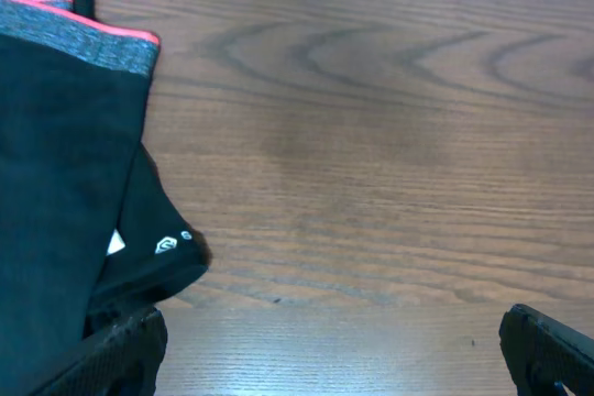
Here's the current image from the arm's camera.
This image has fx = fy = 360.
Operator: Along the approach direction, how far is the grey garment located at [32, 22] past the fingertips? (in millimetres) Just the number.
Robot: 287
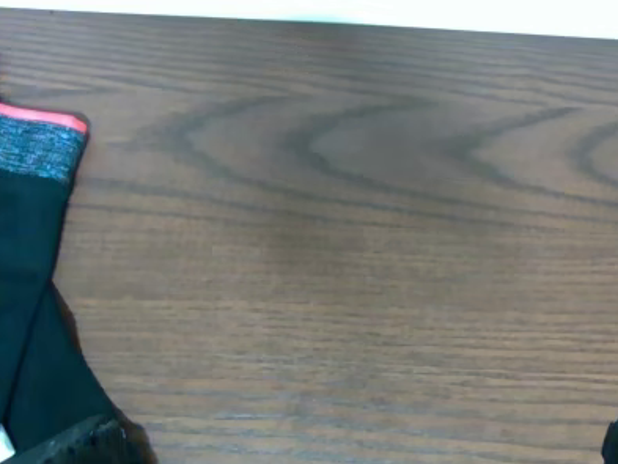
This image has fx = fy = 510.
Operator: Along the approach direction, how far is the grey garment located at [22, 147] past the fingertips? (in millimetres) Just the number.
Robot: 247
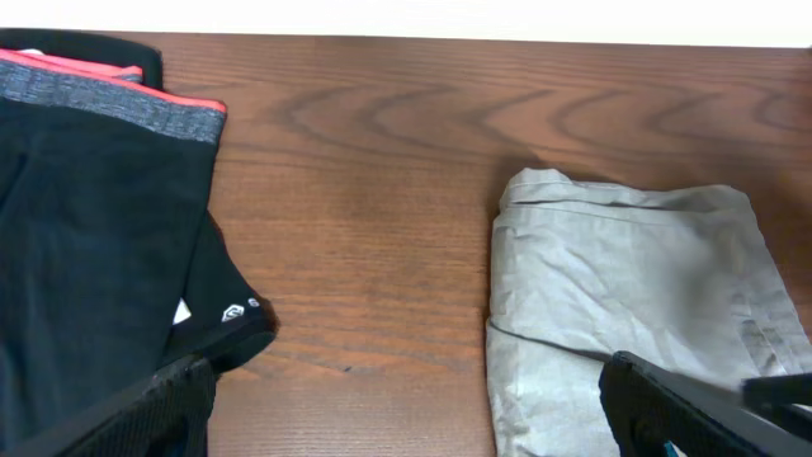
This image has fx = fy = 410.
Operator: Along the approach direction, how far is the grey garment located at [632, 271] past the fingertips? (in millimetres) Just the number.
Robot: 241
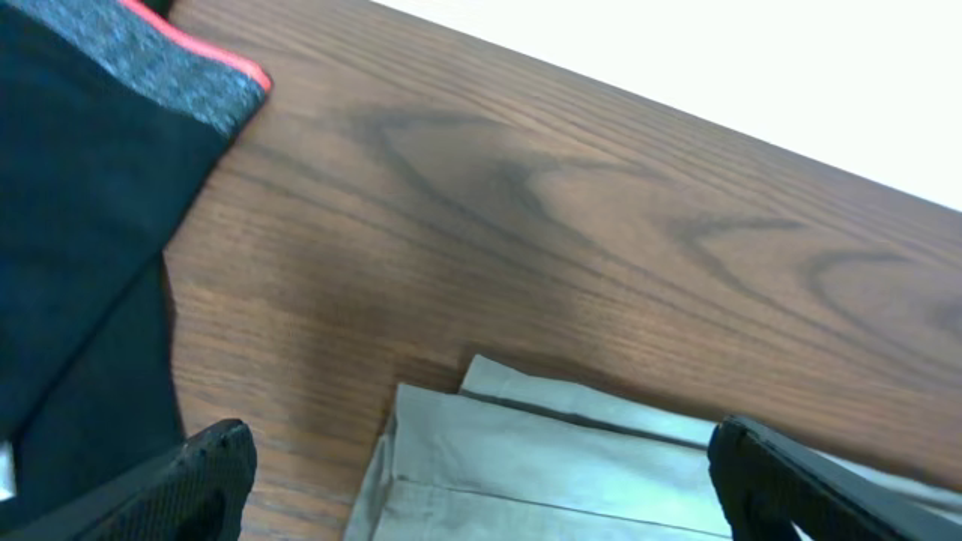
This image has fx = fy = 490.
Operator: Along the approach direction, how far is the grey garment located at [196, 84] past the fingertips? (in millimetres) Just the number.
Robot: 183
